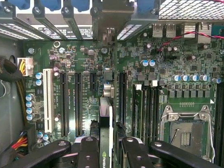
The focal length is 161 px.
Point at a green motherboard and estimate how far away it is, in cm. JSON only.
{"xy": [140, 63], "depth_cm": 22.5}
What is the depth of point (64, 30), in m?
0.16
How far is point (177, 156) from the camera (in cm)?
8.5
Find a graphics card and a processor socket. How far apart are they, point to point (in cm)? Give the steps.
Graphics card: at (105, 132), depth ~ 12.9 cm
Processor socket: at (185, 134), depth ~ 23.4 cm
Difference across the image ~ 12.8 cm
Depth difference = 23.4 - 12.9 = 10.5 cm
Distance = sqrt(difference across the image**2 + depth difference**2) = sqrt(12.8**2 + 10.5**2) = 16.6 cm
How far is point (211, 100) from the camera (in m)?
0.23
